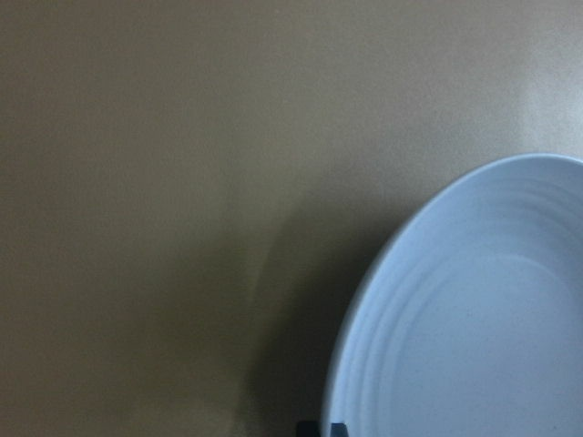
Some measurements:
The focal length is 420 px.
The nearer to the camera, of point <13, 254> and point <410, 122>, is point <13, 254>.
